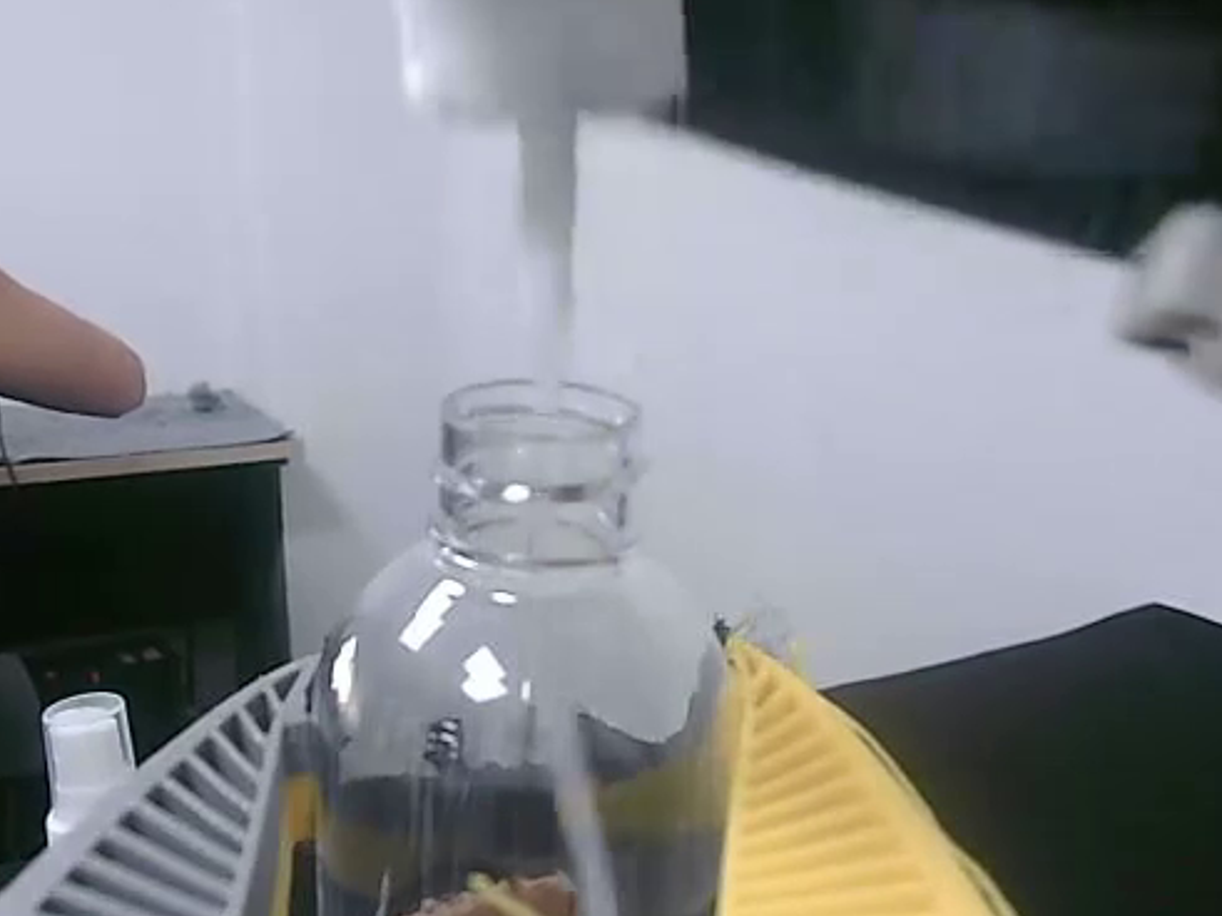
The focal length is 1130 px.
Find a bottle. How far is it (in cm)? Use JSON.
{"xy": [521, 690], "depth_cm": 11.5}
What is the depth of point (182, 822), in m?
0.10
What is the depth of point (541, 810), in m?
0.11
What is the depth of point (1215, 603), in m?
0.74
